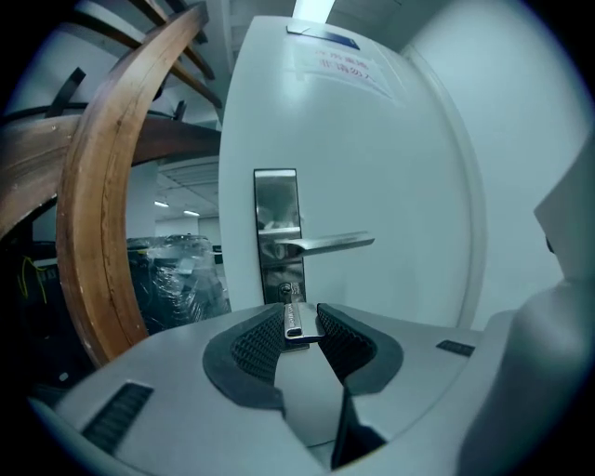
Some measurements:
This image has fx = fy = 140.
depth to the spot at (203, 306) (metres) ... 0.696
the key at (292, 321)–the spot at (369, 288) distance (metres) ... 0.215
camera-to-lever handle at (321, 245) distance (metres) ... 0.160
